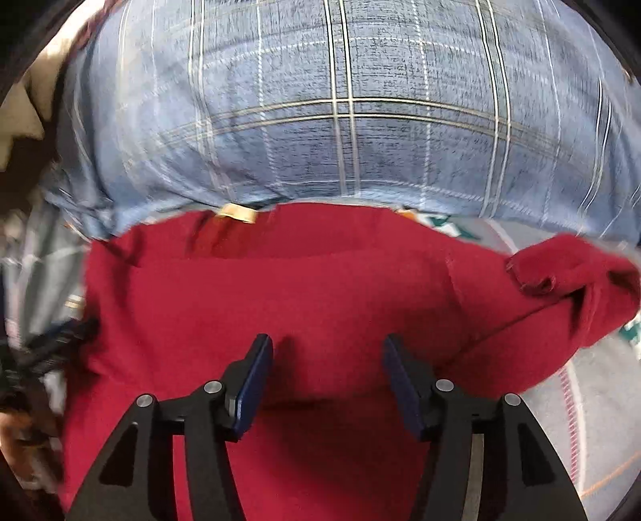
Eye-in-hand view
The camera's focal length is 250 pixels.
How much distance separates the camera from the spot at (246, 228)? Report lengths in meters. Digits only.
0.239
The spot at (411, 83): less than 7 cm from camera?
No
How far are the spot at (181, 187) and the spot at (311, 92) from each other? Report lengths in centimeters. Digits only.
19.0
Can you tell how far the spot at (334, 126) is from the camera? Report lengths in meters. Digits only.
0.198
